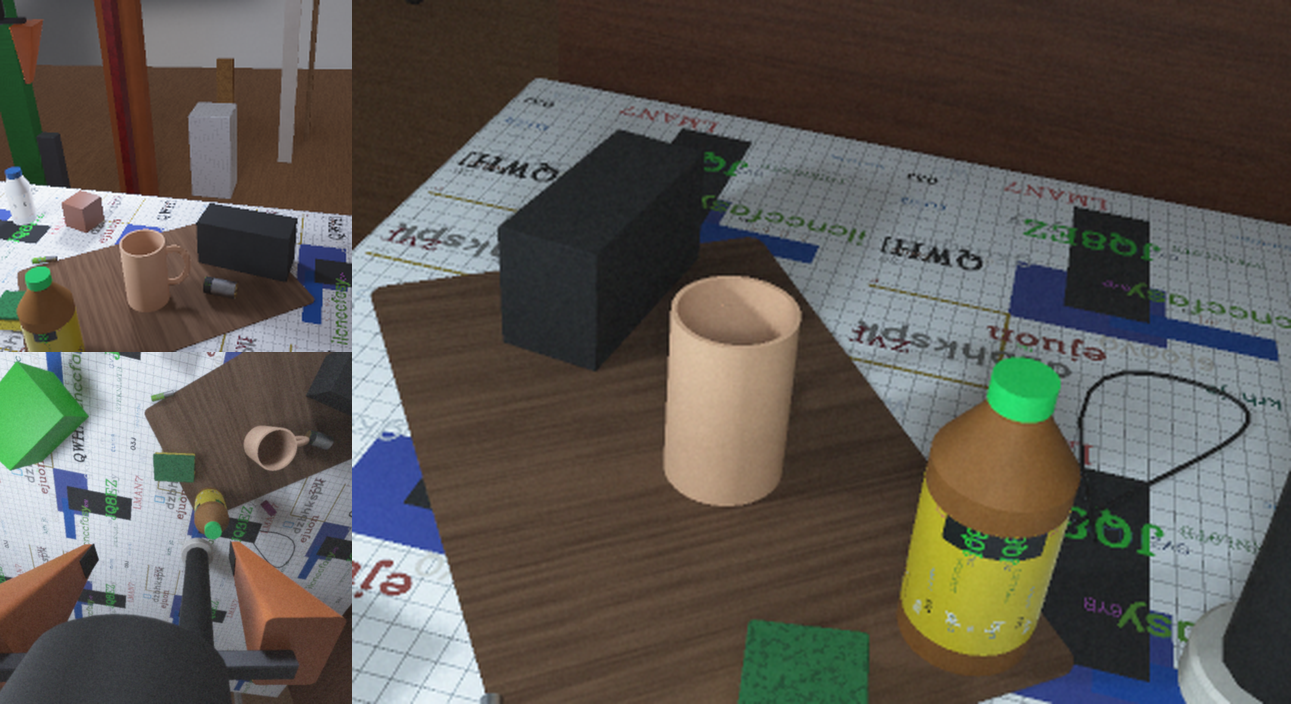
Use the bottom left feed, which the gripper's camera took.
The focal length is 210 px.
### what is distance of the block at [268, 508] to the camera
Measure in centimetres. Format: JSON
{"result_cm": 47.1}

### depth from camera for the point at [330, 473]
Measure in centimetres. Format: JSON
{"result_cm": 43.5}

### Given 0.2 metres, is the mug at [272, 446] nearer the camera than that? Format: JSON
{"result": false}

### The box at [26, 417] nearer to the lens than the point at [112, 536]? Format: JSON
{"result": true}

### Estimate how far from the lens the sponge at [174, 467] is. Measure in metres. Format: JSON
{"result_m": 0.441}

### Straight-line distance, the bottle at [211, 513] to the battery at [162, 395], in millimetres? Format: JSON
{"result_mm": 242}

